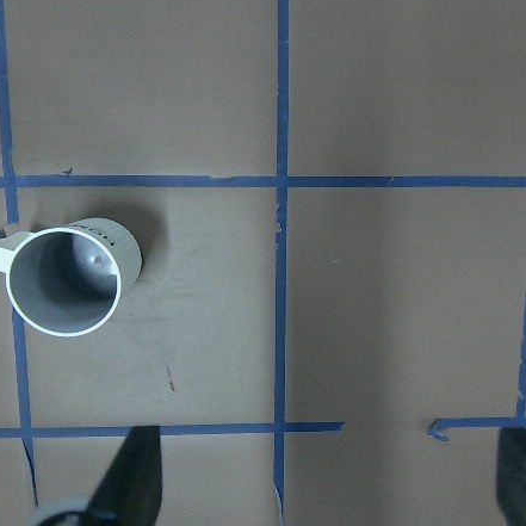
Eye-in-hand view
* **the cup observed depth (centimeters):** 50.1
* **the cup left/right of gripper:** left
